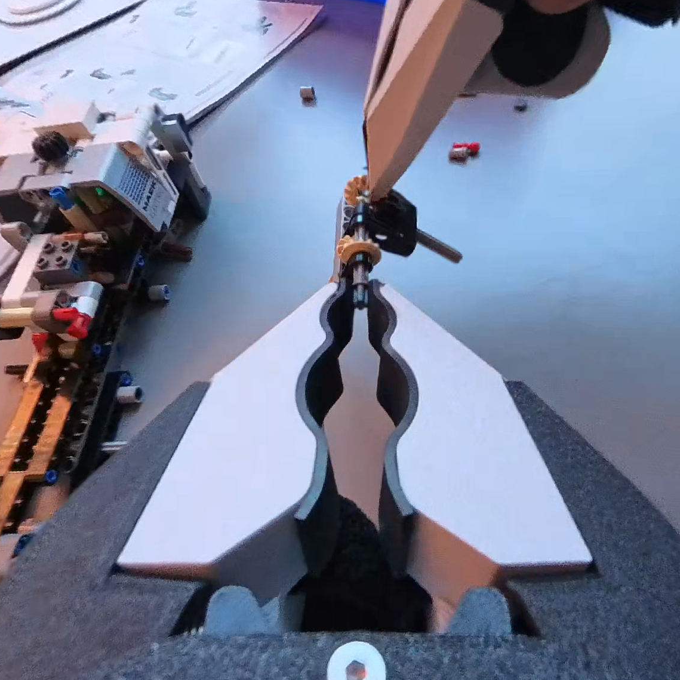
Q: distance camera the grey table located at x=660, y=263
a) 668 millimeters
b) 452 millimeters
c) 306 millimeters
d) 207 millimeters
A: d) 207 millimeters
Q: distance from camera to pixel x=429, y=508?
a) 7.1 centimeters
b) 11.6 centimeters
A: a) 7.1 centimeters
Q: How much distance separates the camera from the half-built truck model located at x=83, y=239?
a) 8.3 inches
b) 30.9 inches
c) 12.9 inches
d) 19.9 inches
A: a) 8.3 inches
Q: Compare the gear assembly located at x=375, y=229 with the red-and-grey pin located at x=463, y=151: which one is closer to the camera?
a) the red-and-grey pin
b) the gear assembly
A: b) the gear assembly
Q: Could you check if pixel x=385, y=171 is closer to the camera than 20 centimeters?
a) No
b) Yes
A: b) Yes
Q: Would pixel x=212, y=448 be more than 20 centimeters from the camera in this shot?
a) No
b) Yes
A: a) No
